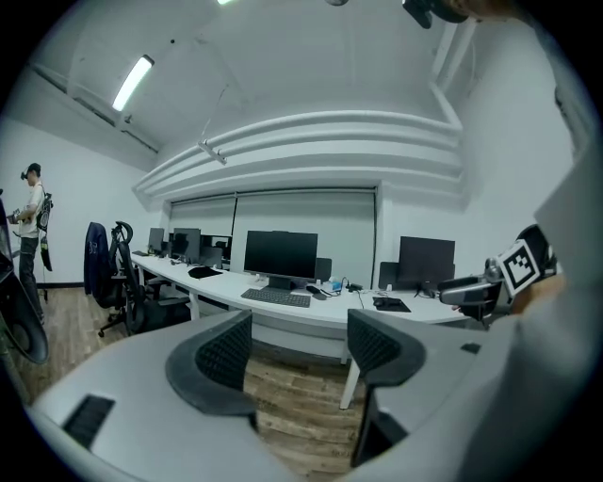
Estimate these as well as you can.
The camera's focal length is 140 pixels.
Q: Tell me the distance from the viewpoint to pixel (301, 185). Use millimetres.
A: 1580
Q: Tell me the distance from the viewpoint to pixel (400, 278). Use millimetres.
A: 949
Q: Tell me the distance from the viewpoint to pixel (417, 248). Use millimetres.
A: 932
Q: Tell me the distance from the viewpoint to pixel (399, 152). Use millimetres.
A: 1092
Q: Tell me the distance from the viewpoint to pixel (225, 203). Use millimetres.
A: 1941
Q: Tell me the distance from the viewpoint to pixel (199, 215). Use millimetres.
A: 2090
